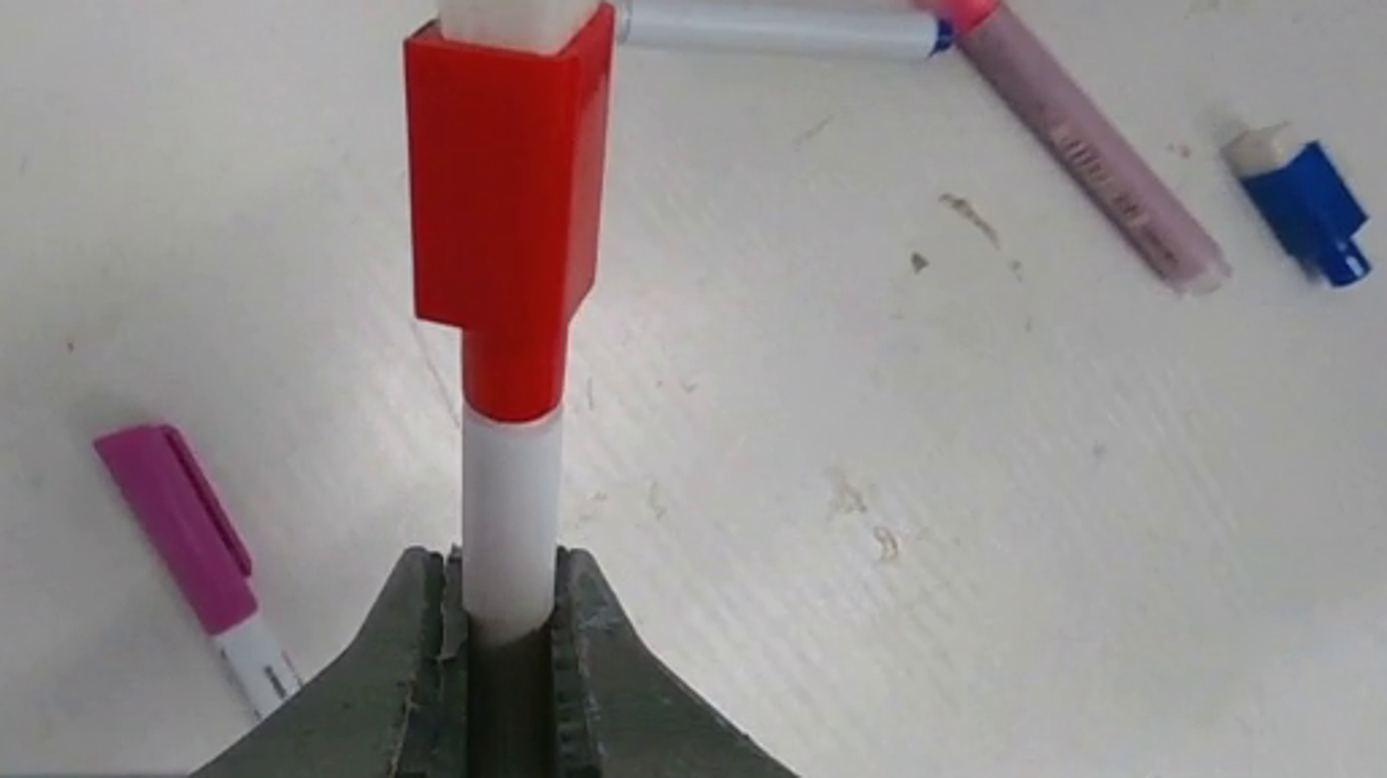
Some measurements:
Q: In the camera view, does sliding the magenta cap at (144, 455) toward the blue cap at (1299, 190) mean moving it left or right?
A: right
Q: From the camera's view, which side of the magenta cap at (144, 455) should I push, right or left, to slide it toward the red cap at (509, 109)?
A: left
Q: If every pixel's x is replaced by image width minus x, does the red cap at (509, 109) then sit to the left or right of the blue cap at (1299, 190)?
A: right
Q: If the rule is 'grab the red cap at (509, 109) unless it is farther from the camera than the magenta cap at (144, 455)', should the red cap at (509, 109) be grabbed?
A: yes
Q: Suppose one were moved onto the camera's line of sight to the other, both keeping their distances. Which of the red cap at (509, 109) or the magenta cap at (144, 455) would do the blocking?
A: the red cap
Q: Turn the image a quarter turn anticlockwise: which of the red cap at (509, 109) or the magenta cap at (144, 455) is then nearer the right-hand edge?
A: the magenta cap
